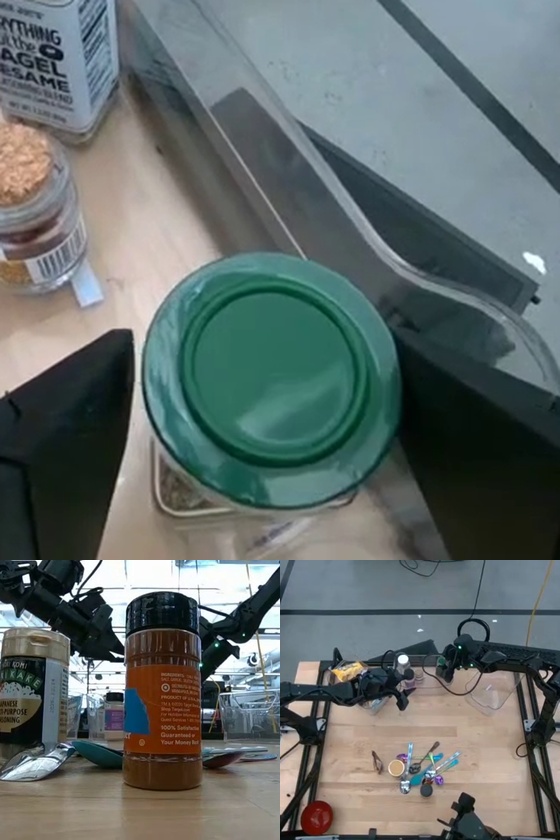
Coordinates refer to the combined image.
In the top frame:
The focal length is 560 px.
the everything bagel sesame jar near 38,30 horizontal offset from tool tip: 67 millimeters to the left.
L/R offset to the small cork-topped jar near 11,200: 70 millimeters to the left.
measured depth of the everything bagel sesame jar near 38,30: 189 millimeters.
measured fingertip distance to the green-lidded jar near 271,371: 21 millimeters.
